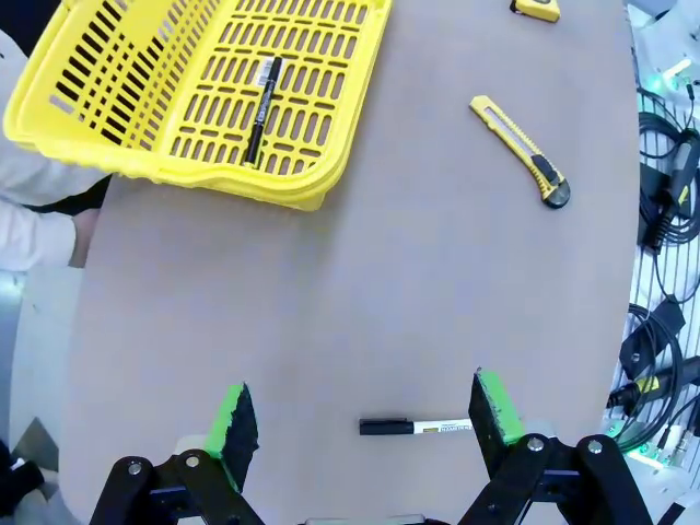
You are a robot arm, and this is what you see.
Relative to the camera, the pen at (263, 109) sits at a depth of 36.9 cm.
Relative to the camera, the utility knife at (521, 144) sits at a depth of 37.4 cm.
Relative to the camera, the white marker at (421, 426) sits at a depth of 34.6 cm.
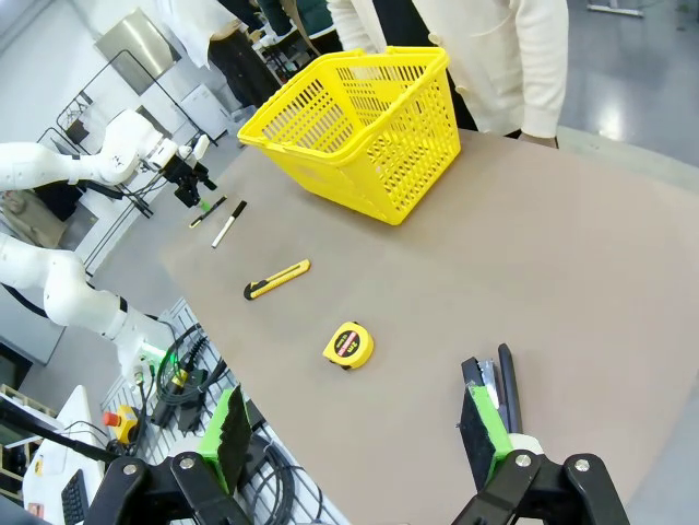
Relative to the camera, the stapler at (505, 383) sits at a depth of 38.1 cm.
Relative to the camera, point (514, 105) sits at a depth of 67.1 cm.
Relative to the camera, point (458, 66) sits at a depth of 64.7 cm.
